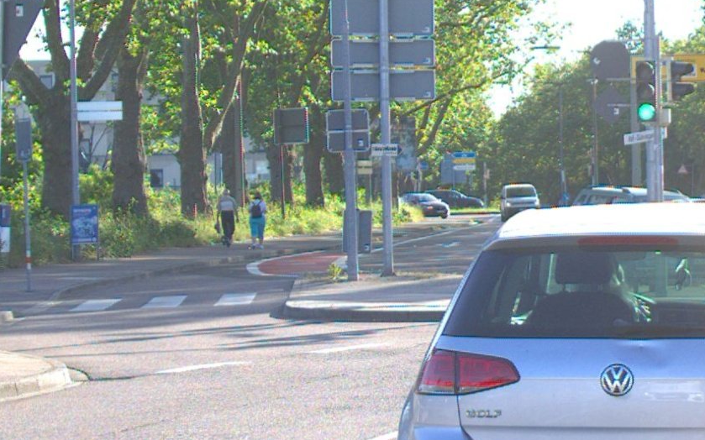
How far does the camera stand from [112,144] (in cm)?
7125

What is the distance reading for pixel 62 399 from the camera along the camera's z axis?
22333mm

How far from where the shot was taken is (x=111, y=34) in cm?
7059

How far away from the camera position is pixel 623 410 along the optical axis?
972 centimetres

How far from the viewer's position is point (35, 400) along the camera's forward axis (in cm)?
2234

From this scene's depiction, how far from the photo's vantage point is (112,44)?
70.6m

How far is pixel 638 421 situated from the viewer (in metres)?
9.71

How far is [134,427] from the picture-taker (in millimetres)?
19298

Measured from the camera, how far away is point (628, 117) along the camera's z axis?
41.4m
